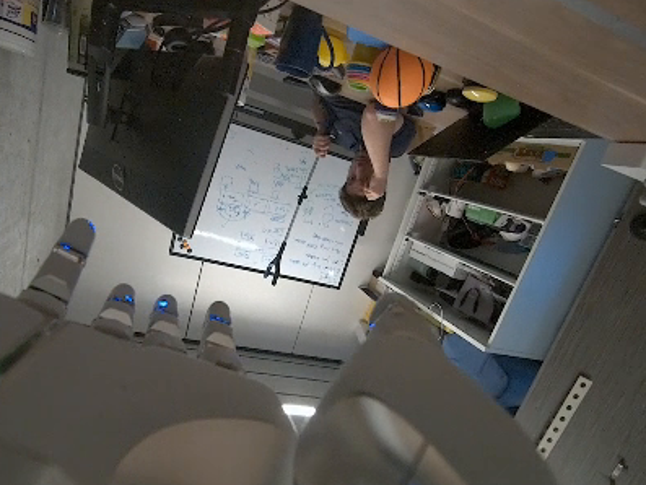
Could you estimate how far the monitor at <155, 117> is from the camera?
Approx. 2.7 ft
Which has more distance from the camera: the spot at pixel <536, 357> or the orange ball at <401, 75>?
The spot at pixel <536, 357>
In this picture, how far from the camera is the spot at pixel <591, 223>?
Approx. 6.4 ft
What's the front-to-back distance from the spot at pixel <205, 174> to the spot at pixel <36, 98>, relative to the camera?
Approx. 1.3 ft
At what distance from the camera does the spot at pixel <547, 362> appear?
Approx. 5.8 ft
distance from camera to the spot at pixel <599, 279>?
Approx. 5.6 ft
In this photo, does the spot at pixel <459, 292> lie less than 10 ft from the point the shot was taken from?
Yes
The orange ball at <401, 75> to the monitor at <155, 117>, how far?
Approx. 1.8 ft
